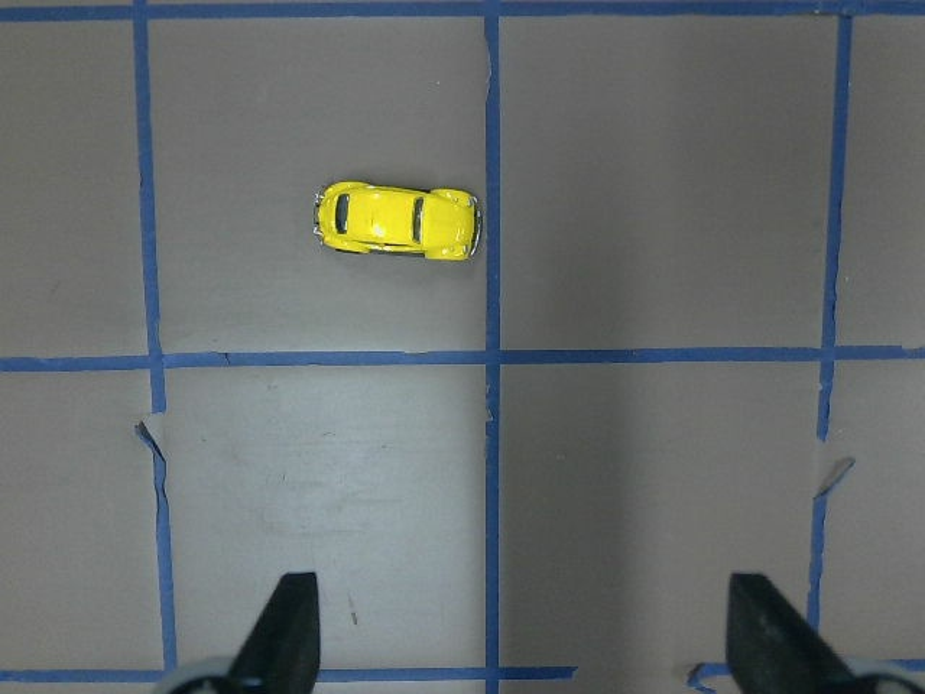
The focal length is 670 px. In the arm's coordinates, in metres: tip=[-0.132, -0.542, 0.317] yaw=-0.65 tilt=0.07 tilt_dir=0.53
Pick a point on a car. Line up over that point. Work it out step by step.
Car: pixel (362, 217)
Where the gripper would land: (476, 405)
Offset right in the image: about -0.073 m
Offset up in the image: about 0.131 m
Image right, in the arm's axes = (cos(yaw), sin(yaw)) = (cos(-0.65), sin(-0.65)) = (0.796, -0.605)
Image up, in the arm's axes = (-sin(yaw), cos(yaw)) = (0.605, 0.796)
Move = offset right * image right + offset up * image up = -0.073 * (0.796, -0.605) + 0.131 * (0.605, 0.796) = (0.021, 0.148) m
Target = tip + move = (-0.132, -0.542) + (0.021, 0.148) = (-0.111, -0.394) m
Length of the move = sqrt(0.021^2 + 0.148^2) = 0.149 m
Lined up before moving (within 0.02 m)? 0.149 >= 0.02, so no
